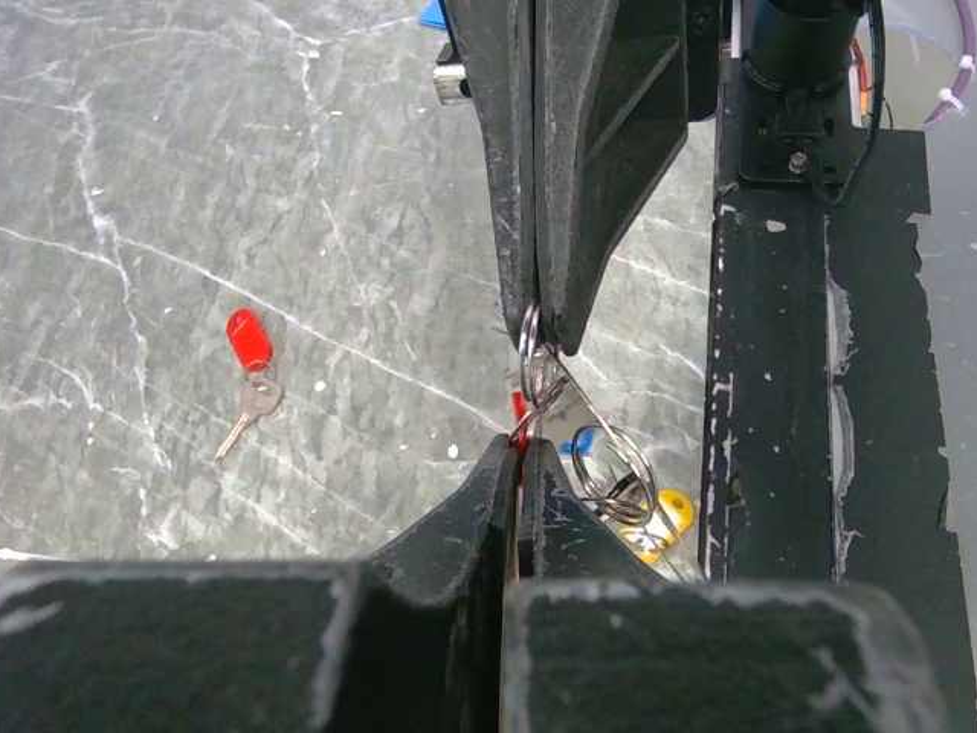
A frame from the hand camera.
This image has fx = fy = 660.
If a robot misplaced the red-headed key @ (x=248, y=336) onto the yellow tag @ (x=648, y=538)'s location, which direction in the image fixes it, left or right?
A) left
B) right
A)
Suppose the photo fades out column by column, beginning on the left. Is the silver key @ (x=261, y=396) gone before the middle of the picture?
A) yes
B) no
A)
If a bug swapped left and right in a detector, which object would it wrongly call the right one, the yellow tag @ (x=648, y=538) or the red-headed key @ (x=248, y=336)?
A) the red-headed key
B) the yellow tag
A)
